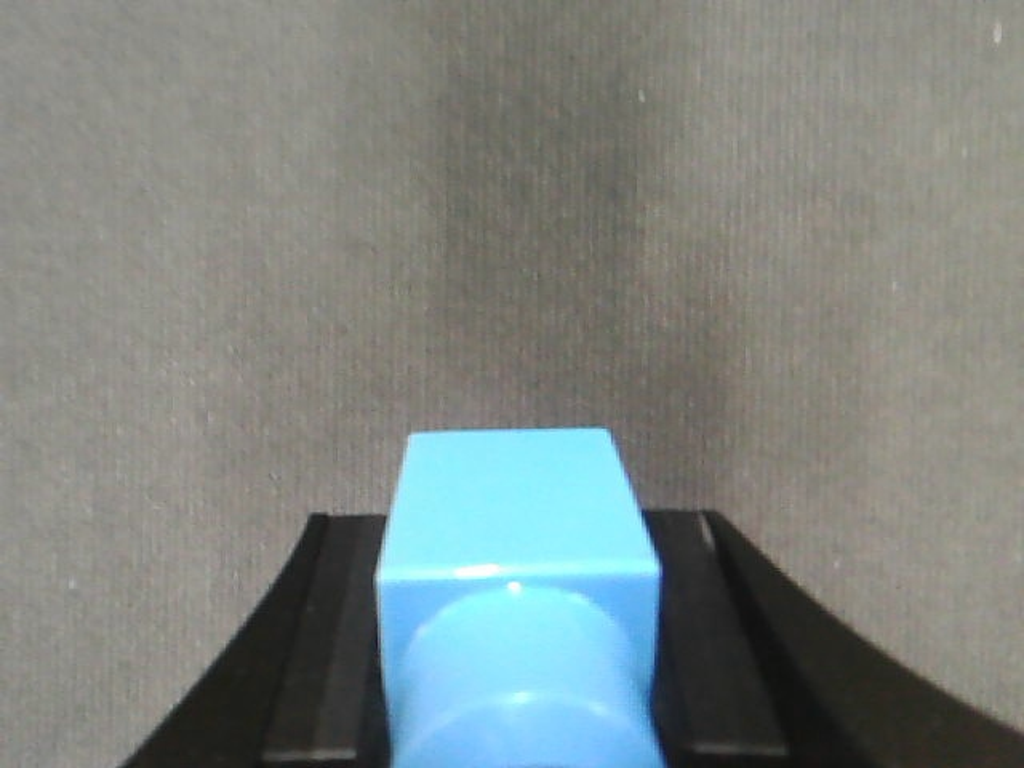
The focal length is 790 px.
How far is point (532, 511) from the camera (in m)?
0.091
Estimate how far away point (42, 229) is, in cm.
20.6
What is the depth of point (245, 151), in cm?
20.3
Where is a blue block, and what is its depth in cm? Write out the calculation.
Location: (520, 572)
Endpoints: (378, 600), (658, 597)
Size in pixels = √((658 − 378)² + (600 − 597)²) = 280 px
Actual size ≈ 2.8 cm
Distance = focal length × actual size / size in pixels = 790 × 2.8 / 280 = 7.9 cm
